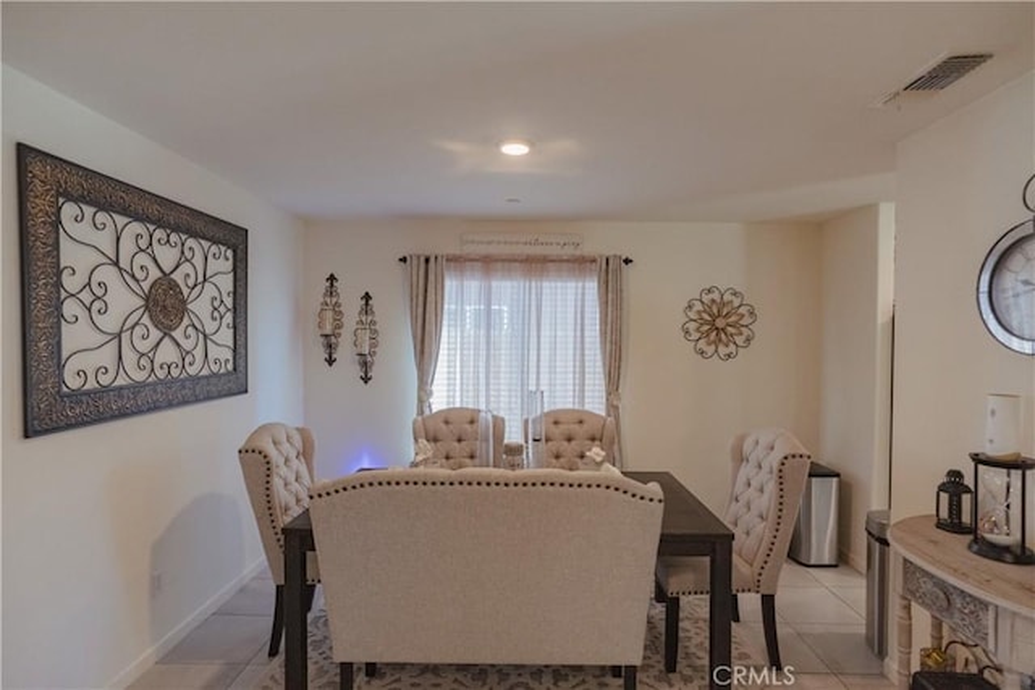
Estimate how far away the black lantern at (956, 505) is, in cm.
198.5
